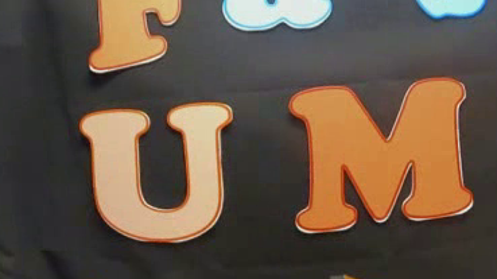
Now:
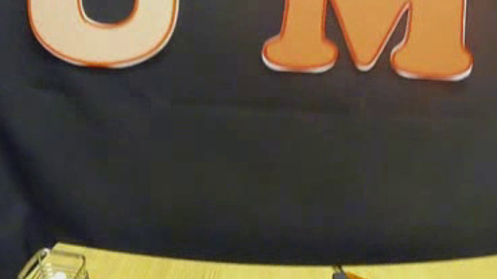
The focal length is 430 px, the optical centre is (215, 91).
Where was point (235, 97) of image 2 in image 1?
[277, 258]
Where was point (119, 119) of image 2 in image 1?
out of view
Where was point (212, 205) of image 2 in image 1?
out of view
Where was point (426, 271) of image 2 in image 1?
out of view
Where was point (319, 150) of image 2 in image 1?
out of view
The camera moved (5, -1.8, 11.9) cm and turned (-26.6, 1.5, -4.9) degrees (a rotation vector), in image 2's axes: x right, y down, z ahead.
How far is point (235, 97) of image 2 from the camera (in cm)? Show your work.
In image 1: (277, 258)
Lens distortion: too large to triangulate
Depth by eye ≈ 66.1 cm
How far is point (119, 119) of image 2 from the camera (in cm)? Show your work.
In image 1: out of view, so can't triangulate
Depth by eye ≈ 68.4 cm
